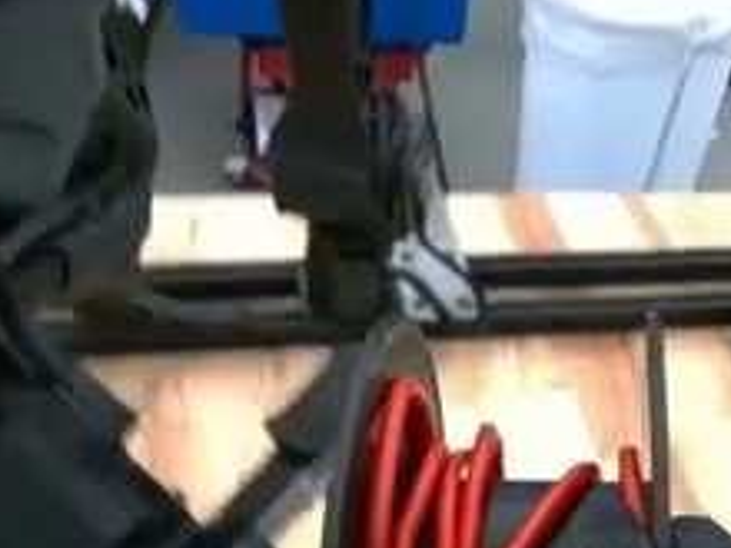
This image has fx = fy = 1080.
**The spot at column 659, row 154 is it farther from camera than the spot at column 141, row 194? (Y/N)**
Y

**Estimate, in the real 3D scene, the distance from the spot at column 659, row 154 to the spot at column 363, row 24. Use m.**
1.409 meters

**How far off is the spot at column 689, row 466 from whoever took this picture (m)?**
0.633 meters

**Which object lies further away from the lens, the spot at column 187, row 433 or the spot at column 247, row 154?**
The spot at column 247, row 154

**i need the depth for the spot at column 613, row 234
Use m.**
0.842 meters

